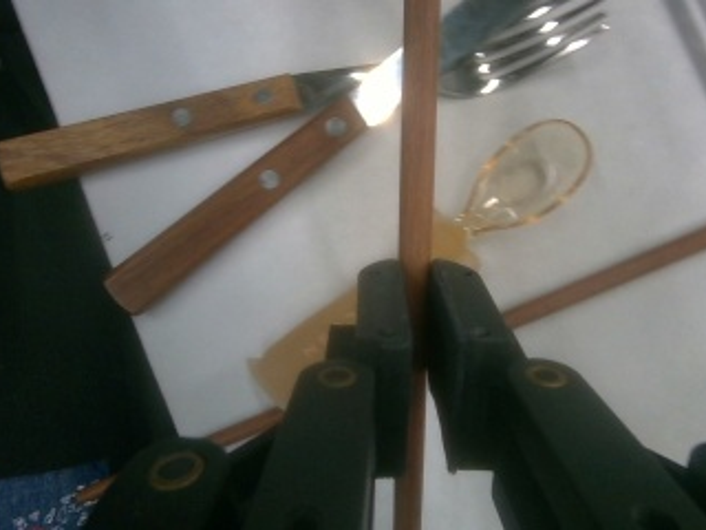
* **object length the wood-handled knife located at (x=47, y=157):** 11.6 centimeters
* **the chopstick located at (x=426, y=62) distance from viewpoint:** 8.2 centimeters
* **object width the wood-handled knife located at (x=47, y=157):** 1.4 centimeters
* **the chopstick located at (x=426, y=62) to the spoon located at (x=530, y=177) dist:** 9.8 centimeters
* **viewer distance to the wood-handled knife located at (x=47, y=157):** 15.0 centimeters
